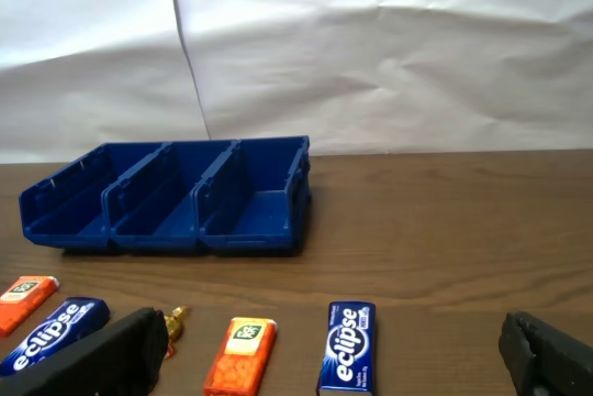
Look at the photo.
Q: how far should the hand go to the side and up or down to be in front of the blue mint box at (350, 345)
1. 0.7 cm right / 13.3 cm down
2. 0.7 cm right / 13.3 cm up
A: 1
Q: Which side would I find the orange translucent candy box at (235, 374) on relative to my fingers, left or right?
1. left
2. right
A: 1
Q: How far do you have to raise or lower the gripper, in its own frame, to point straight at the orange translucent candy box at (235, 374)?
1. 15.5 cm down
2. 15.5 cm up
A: 1
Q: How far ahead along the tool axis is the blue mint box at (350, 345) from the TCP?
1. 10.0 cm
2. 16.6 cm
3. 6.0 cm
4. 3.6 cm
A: 1
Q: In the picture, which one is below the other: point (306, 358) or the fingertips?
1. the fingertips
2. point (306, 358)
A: 2
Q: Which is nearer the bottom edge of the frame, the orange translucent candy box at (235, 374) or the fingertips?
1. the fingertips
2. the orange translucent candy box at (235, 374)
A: 2
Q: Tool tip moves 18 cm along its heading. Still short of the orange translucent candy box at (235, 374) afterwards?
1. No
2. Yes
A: 1
